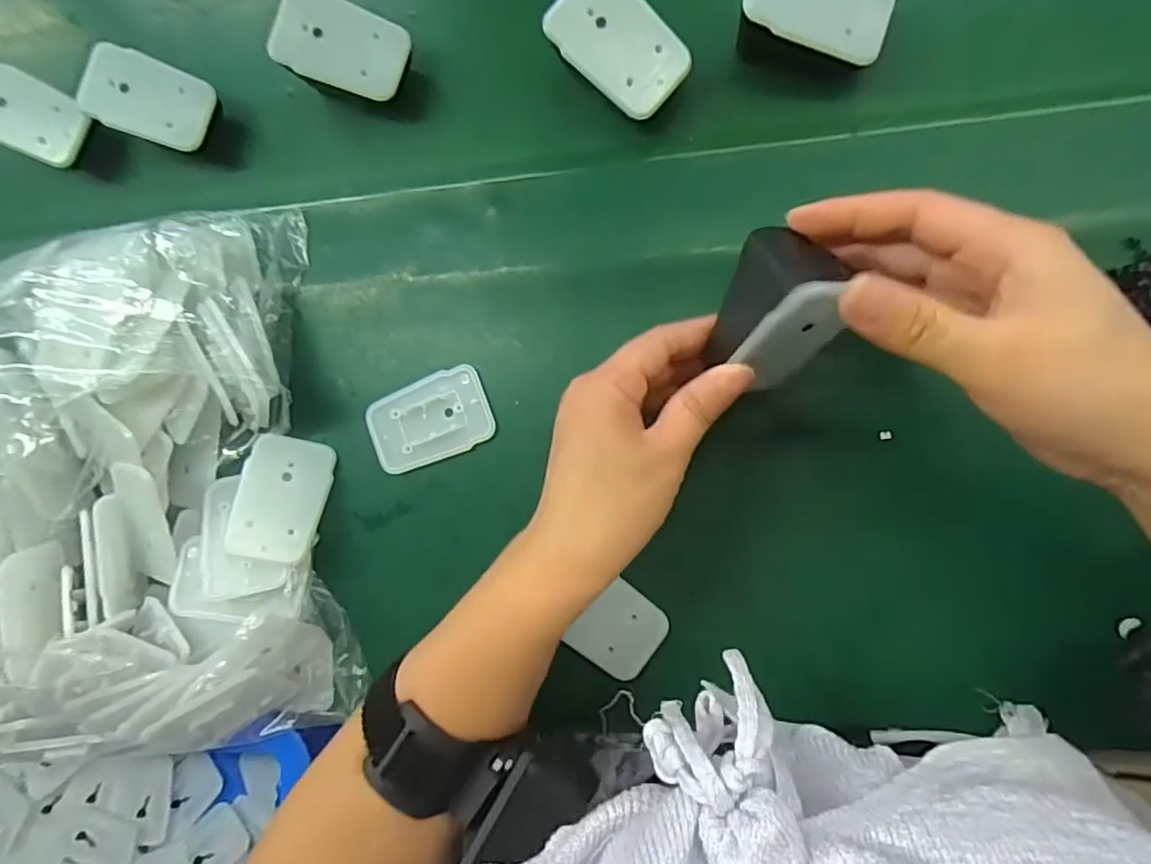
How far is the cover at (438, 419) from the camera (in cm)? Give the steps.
Edges: (371, 439), (487, 399)
True span ≈ 6.8 cm
Span in pixels = √((487 - 371)² + (439 - 399)²) = 123 px
Focal length ≈ 600 px
Depth = focal length · true span / span in pixels = 600 · 6.8 / 123 = 33.2 cm
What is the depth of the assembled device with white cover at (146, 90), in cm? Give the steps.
Edges: (82, 74), (210, 121)
True span ≈ 7.7 cm
Span in pixels = √((210 - 82)² + (121 - 74)²) = 136 px
Depth = focal length · true span / span in pixels = 600 · 7.7 / 136 = 34.0 cm
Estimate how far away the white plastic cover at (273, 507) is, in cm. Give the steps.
Edges: (298, 438), (263, 560)
True span ≈ 6.9 cm
Span in pixels = √((298 - 263)² + (560 - 438)²) = 127 px
Depth = focal length · true span / span in pixels = 600 · 6.9 / 127 = 32.6 cm
